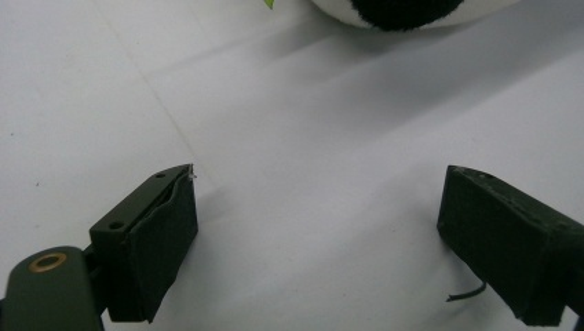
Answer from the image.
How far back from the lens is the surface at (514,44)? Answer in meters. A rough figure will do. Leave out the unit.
0.15
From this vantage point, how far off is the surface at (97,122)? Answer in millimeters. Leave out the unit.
129
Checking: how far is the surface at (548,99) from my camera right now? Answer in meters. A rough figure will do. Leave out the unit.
0.13
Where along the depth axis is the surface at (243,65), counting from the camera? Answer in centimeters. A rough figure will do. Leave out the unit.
14
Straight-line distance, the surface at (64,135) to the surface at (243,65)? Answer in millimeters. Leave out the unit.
82
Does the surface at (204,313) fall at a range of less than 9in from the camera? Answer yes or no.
Yes
